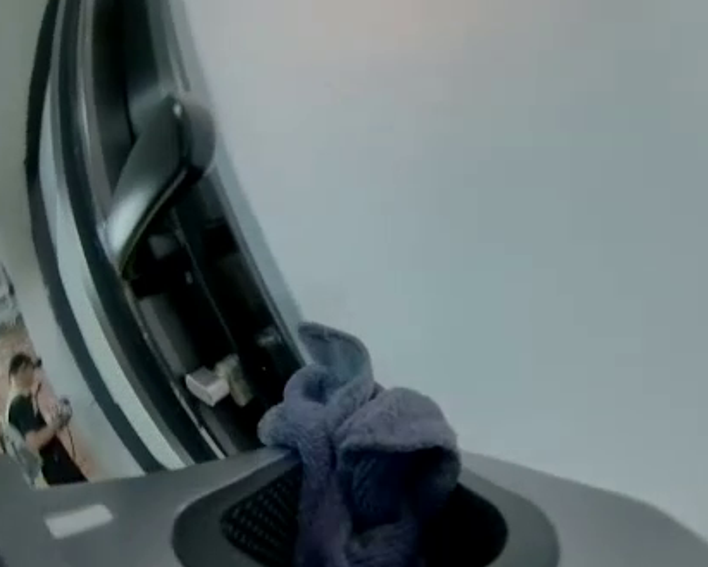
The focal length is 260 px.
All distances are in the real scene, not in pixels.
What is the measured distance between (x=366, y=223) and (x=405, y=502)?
0.108 metres

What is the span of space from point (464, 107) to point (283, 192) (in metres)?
0.088

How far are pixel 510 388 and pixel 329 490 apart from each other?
0.288 ft

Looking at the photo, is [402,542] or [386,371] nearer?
[402,542]

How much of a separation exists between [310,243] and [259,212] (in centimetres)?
3.7

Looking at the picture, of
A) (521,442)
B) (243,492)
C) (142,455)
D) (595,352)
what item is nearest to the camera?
(243,492)

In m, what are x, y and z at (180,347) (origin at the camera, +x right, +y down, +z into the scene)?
(-0.113, 0.038, 0.147)

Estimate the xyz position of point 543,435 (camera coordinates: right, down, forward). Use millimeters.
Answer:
(93, 72, 94)

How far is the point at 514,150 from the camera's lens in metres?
0.078

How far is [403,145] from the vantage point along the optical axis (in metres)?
0.095

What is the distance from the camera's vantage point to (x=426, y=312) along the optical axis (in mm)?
109

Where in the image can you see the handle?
(152, 178)

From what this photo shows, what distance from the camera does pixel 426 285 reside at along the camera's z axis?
0.106 m

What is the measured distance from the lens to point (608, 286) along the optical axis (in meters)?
0.071

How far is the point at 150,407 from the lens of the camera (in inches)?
6.75

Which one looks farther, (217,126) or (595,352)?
(217,126)

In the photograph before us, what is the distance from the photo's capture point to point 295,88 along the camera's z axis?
10.7 cm

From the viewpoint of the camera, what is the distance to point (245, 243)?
0.447 ft

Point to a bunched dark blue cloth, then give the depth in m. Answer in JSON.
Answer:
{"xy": [364, 488], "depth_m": 0.067}
